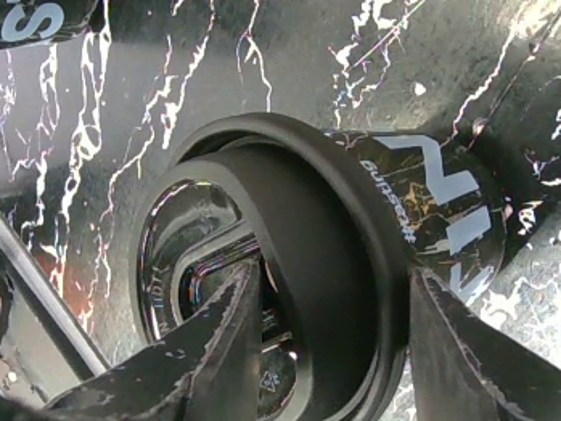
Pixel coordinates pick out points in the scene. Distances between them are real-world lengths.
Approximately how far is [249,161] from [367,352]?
0.05m

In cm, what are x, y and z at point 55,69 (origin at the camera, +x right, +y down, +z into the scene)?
(-13.9, -8.8, 40.5)

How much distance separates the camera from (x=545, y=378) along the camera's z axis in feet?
0.26

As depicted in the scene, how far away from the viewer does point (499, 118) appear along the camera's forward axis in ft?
0.68

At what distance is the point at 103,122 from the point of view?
37.9 cm

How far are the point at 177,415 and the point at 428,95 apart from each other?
0.587ft

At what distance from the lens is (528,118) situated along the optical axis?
0.20 meters

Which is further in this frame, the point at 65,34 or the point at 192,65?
the point at 65,34

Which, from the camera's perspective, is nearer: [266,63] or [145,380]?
[145,380]

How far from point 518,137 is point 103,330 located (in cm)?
32.0

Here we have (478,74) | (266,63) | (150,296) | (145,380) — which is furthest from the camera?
(266,63)

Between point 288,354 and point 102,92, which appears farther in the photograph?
point 102,92

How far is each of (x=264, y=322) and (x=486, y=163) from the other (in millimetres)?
116

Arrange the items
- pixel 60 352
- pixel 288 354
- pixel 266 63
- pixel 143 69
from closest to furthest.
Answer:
pixel 288 354 → pixel 266 63 → pixel 143 69 → pixel 60 352

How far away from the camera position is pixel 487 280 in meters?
0.21

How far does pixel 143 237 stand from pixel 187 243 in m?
0.01

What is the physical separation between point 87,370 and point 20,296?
90 millimetres

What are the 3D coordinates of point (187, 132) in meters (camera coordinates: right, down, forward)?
(-0.047, -0.040, 0.326)

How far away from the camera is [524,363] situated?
86 mm

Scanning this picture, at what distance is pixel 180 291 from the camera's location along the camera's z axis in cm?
16.7

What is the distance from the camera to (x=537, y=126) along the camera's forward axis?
0.20m

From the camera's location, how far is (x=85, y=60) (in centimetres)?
37.7

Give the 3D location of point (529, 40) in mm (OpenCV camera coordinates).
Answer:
(80, -55, 194)
